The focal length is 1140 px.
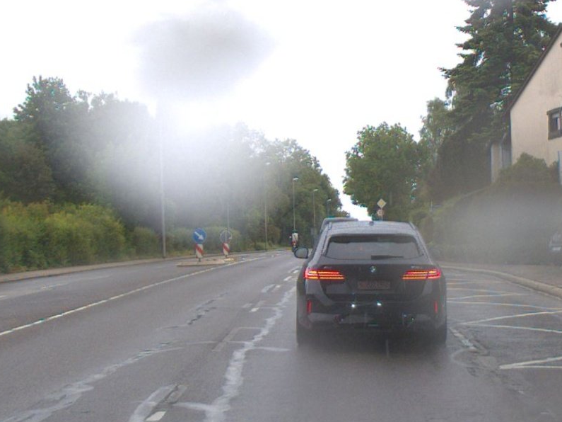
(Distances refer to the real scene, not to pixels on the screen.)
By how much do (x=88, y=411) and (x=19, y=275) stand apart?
39.7 metres

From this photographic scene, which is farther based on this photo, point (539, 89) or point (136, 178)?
point (136, 178)

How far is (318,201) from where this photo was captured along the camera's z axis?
13.2 metres

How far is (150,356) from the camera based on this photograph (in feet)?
43.4

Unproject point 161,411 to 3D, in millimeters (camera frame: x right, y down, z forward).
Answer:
(-945, 1518, 9183)

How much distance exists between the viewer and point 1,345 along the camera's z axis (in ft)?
48.4

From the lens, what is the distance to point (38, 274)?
50409 millimetres

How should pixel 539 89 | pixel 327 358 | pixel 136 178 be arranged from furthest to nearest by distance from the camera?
pixel 136 178 → pixel 539 89 → pixel 327 358

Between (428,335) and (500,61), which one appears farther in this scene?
(500,61)

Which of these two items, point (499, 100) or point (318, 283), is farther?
point (499, 100)

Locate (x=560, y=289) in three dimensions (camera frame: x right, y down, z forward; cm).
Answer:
(618, 166, 2481)

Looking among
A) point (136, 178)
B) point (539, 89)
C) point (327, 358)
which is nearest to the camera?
point (327, 358)

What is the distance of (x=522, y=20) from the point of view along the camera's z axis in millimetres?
59277

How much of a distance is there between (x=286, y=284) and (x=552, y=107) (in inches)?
1498

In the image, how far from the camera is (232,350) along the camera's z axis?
1350cm

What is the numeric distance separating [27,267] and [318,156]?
38704mm

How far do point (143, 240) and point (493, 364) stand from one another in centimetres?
6562

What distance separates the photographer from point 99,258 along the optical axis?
63.7m

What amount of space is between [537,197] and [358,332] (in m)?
30.2

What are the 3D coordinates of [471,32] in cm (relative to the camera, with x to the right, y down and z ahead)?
(1035, -922, 6128)

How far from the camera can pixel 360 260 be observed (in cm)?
1322

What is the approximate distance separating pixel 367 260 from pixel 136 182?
59487 millimetres

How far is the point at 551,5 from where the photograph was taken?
61518mm
